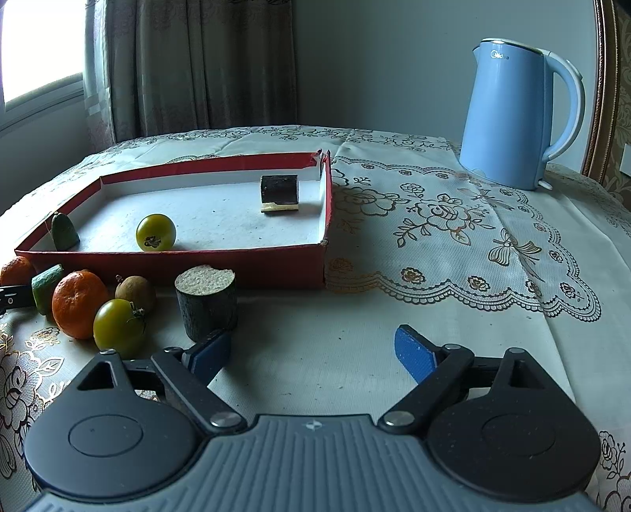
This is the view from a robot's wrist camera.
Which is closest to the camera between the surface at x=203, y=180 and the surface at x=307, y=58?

Of the surface at x=203, y=180 and the surface at x=307, y=58, the lower depth value goes to the surface at x=203, y=180.

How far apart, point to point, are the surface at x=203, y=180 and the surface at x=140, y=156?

The actual distance between the surface at x=203, y=180 and the surface at x=140, y=156 is close to 306 millimeters.

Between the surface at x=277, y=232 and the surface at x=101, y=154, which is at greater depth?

Between the surface at x=101, y=154 and the surface at x=277, y=232, the one that lies farther from the camera is the surface at x=101, y=154.

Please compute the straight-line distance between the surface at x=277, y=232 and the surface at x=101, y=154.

The actual distance between the surface at x=277, y=232 and the surface at x=101, y=154 is close to 664 millimeters.

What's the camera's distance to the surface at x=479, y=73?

The depth of the surface at x=479, y=73 is 338 millimeters.

